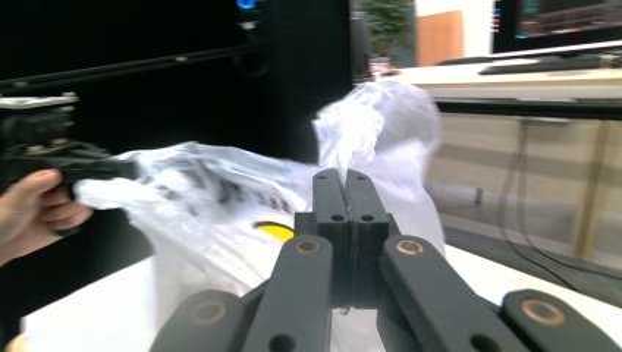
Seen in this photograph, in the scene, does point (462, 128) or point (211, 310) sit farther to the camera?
point (462, 128)

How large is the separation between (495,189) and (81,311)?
160.4 cm

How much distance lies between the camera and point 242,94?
1.40 meters

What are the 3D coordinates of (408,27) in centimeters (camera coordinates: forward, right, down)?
(299.3, 92.5, -140.1)

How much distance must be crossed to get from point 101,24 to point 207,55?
1.175 feet

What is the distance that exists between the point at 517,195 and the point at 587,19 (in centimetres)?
110.3

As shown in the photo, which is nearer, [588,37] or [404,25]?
[588,37]

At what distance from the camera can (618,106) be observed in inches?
31.87

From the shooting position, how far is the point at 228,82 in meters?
1.35

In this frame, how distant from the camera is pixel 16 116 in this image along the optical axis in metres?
0.34

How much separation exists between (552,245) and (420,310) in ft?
6.00

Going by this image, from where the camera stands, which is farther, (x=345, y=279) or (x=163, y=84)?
(x=163, y=84)

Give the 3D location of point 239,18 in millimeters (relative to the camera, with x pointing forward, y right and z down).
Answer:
(1343, -298, -666)

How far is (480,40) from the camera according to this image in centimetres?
262.6

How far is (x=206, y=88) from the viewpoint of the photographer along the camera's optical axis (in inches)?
50.63

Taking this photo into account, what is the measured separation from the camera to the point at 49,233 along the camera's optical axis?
0.38 m

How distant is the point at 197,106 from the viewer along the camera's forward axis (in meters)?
1.27

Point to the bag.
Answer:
(220, 204)
